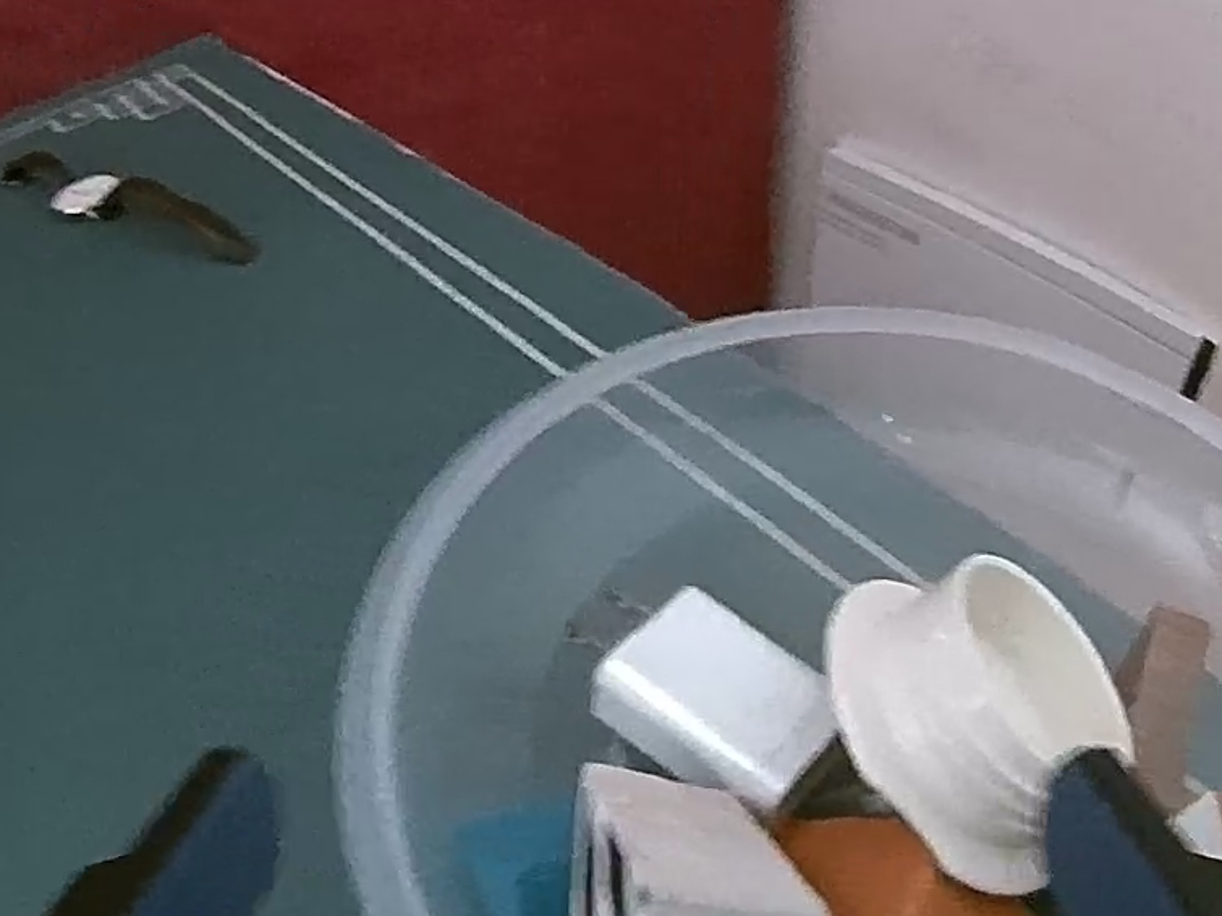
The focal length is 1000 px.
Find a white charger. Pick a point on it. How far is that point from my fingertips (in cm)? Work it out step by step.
Where the fingertips would meet: at (666, 736), depth ~ 13.1 cm
White charger: at (693, 683), depth ~ 18.3 cm
Ahead = object depth - fingertip depth = 18.3 - 13.1 = 5.2 cm
Right of the fingertips ~ 0.5 cm
Down from the fingertips ~ 0.4 cm
Straight-line distance = sqrt(ahead**2 + right**2 + down**2) = sqrt(5.2**2 + 0.5**2 + 0.4**2) = 5.2 cm
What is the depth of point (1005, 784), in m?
0.147
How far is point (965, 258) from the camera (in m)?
0.823
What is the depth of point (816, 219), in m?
0.941
